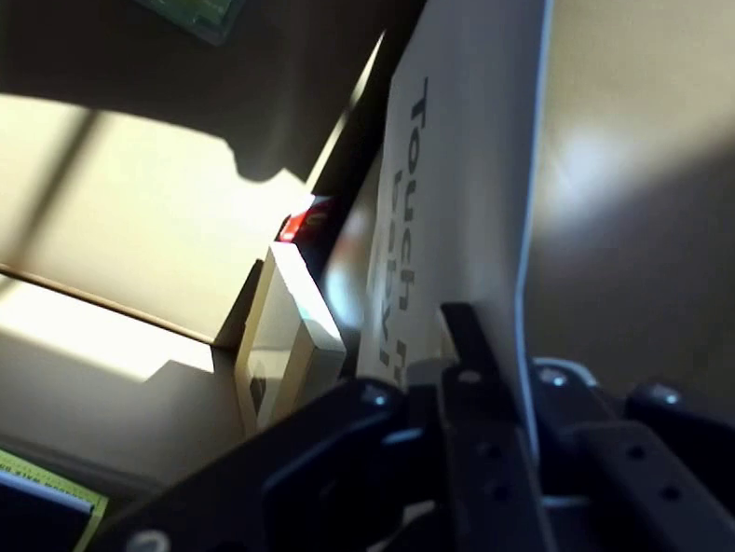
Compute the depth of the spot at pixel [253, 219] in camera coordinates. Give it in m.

0.707 metres

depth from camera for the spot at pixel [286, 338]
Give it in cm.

58.2 centimetres

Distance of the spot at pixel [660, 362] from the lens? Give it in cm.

36.8 centimetres

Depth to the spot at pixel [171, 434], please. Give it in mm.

606 millimetres

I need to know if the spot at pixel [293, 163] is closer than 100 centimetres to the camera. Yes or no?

Yes

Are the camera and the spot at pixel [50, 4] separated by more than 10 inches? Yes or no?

Yes

